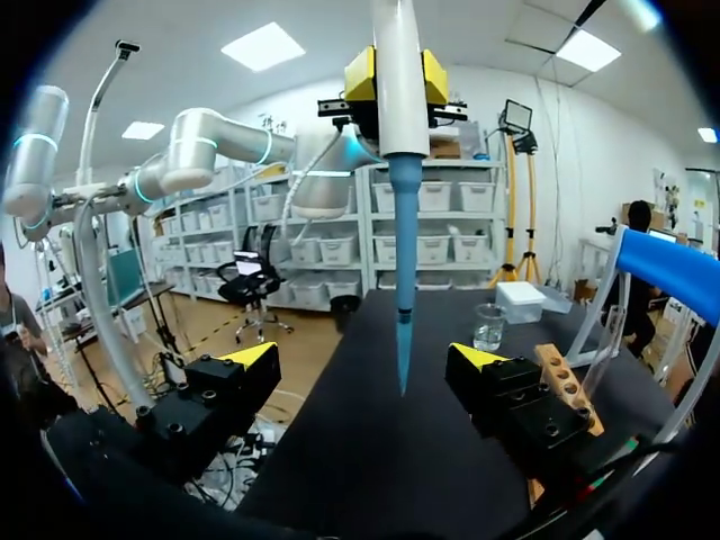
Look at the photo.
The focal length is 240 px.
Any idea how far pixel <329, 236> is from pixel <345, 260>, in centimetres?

27.5 centimetres

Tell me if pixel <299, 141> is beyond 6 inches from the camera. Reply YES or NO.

YES

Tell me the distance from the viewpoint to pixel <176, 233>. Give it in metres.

2.574 metres

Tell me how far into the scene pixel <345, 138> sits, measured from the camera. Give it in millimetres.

333 millimetres

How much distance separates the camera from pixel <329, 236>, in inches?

81.9 inches

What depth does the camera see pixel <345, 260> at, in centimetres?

199.6 centimetres

